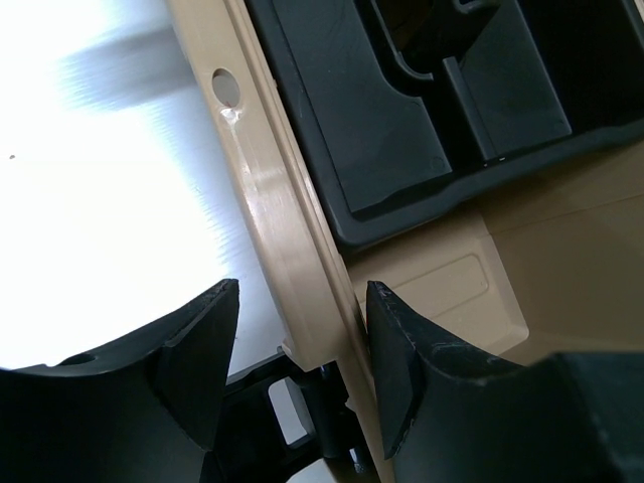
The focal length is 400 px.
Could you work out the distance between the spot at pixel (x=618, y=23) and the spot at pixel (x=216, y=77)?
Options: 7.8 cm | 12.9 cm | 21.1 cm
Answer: 21.1 cm
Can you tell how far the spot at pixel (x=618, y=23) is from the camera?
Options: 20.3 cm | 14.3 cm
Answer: 20.3 cm
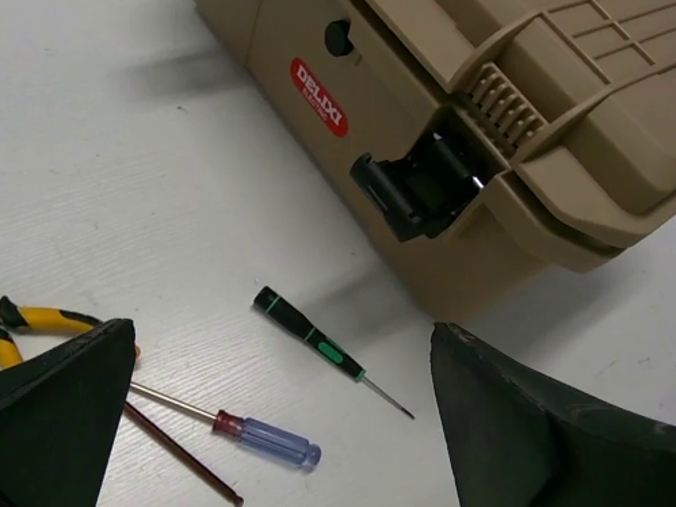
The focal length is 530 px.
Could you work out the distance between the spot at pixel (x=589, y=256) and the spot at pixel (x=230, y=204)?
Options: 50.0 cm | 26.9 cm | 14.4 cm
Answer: 26.9 cm
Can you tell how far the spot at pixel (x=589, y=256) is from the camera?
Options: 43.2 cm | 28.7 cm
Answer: 28.7 cm
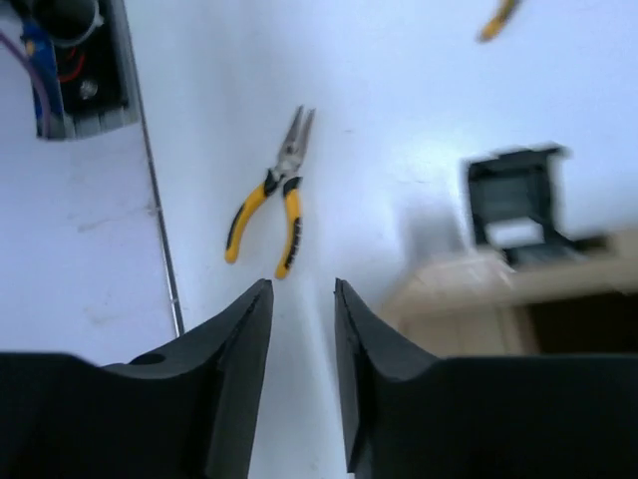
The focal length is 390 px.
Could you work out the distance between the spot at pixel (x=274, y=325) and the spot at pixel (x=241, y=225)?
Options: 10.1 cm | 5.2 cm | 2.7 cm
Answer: 10.1 cm
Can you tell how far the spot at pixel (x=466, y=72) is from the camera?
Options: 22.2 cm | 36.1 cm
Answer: 36.1 cm
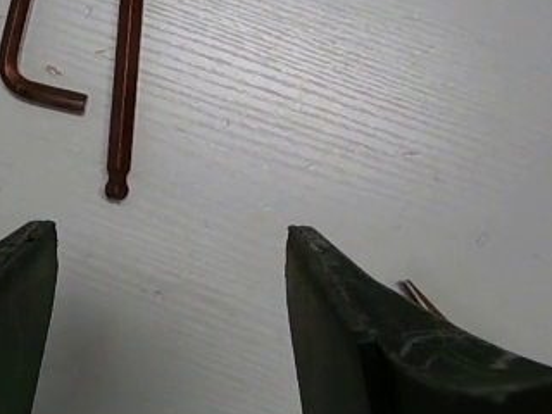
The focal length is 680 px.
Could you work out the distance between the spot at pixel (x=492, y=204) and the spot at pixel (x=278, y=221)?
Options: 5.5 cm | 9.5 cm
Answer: 9.5 cm
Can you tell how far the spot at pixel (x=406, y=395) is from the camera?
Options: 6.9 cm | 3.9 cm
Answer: 6.9 cm
